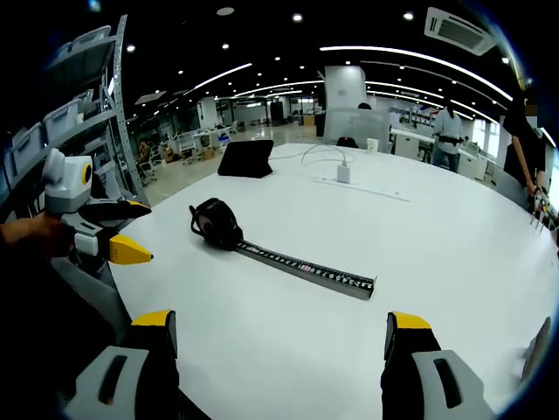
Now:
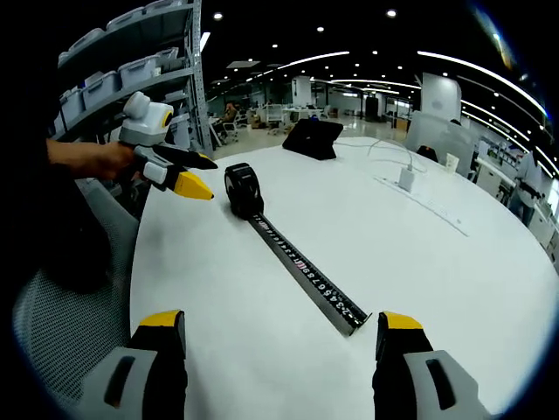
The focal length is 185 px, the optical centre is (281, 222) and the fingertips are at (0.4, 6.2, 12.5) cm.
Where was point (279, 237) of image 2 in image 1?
[273, 254]
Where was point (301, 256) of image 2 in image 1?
[301, 262]
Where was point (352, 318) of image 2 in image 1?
[365, 286]
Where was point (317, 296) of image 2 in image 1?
[332, 284]
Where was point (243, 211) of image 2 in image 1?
[226, 243]
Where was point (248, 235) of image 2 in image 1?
[242, 263]
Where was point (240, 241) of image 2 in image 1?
[237, 270]
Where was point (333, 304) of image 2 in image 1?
[347, 284]
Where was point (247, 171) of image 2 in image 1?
[221, 205]
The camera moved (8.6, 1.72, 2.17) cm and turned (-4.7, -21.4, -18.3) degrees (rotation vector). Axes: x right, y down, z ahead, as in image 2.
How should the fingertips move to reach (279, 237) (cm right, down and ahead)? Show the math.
In image 1: (273, 254)
Lens distortion: small
With the camera's turn undone = (273, 254) rotated by (4.7, 21.4, 18.3) degrees = (335, 247)
Parallax in x = 335 - 279 = 56 px
Pixels from centre = 335 - 281 = 54 px
Depth = (focal length · move right - pixels from centre · move ahead) / parallax = (185 · 8.6 - 54 · 2.17) / 56 = (1591 - 117.18) / 56 = 1473.82 / 56 = 26.3 cm
Right of the camera = (x - centre x) · depth / focal length = (279 - 281) · 26.3 / 185 = -0.3 cm
Down from the camera = (y - centre y) · depth / focal length = (237 - 222) · 26.3 / 185 = 2.1 cm
Offset = (right, down, depth) - fingertips = (-0.3, 2.1, 26.3) - (0.4, 6.2, 12.5) = (-0.7, -4.1, 13.8) cm
Would the fingertips close on that exact spot? no
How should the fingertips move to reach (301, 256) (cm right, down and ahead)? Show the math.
In image 1: (301, 262)
Lens distortion: small
With the camera's turn undone = (301, 262) rotated by (4.7, 21.4, 18.3) degrees = (362, 266)
Parallax in x = 362 - 301 = 61 px
Pixels from centre = 362 - 281 = 81 px
Depth = (focal length · move right - pixels from centre · move ahead) / parallax = (185 · 8.6 - 81 · 2.17) / 61 = (1591 - 175.77) / 61 = 1415.23 / 61 = 23.2 cm
Right of the camera = (x - centre x) · depth / focal length = (301 - 281) · 23.2 / 185 = 2.5 cm
Down from the camera = (y - centre y) · depth / focal length = (256 - 222) · 23.2 / 185 = 4.3 cm
Offset = (right, down, depth) - fingertips = (2.5, 4.3, 23.2) - (0.4, 6.2, 12.5) = (2.1, -1.9, 10.7) cm
Would the fingertips close on that exact spot? no
